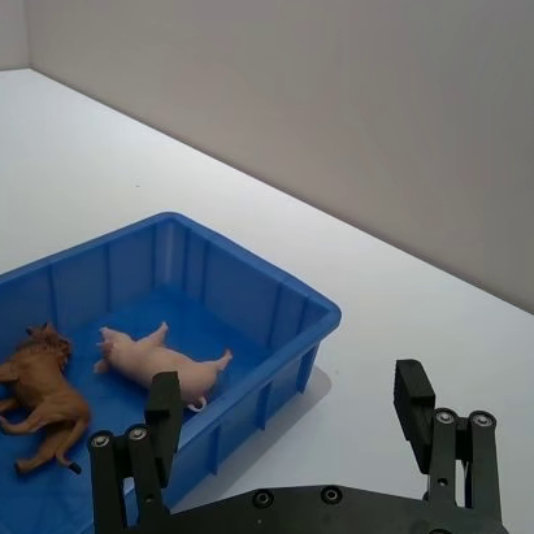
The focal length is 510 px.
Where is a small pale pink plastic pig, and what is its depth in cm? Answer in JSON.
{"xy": [140, 359], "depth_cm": 33.6}
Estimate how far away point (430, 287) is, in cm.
51.7
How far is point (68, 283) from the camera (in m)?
0.356
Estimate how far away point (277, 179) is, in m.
0.651
